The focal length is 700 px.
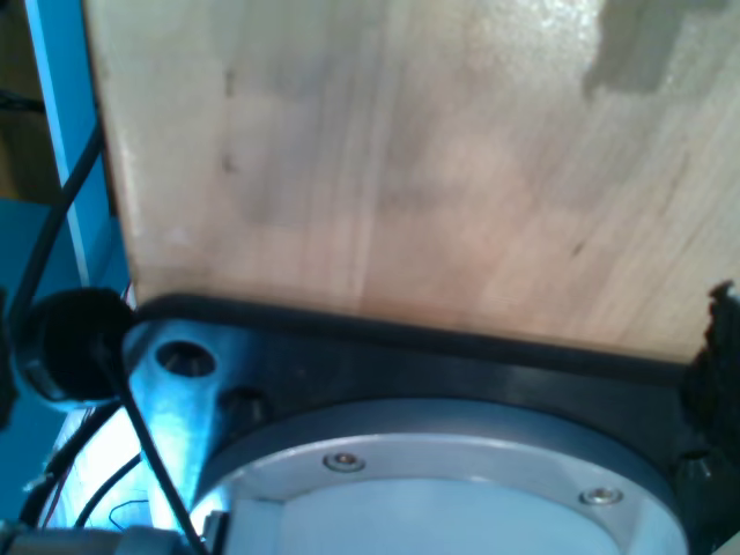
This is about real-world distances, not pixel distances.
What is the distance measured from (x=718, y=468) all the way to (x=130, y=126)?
0.460 ft

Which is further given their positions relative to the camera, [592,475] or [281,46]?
[592,475]

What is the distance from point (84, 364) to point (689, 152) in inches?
4.75

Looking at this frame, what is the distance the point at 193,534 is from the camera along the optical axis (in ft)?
0.501

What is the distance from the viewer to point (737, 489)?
0.163 m

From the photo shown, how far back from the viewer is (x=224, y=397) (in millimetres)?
148

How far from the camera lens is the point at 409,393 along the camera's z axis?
0.453 feet

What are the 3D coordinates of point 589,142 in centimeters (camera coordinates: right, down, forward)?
(3.3, -2.1, 10.7)

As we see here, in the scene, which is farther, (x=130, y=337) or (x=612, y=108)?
(x=130, y=337)

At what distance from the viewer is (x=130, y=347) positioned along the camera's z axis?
0.461 feet

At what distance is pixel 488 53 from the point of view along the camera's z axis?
0.098m

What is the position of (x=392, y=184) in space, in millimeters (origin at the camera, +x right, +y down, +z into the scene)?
(4, -16, 114)

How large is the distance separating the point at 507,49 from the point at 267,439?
0.287 feet

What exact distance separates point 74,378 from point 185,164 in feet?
0.194

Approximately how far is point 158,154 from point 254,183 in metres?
0.016

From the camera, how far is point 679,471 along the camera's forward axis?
0.525ft

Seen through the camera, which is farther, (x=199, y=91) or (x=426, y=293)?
(x=426, y=293)

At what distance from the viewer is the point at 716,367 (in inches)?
5.01

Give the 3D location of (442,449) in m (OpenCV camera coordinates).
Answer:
(0.015, 0.033, 0.138)

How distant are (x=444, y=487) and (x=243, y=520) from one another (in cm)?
4.4

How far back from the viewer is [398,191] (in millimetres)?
115
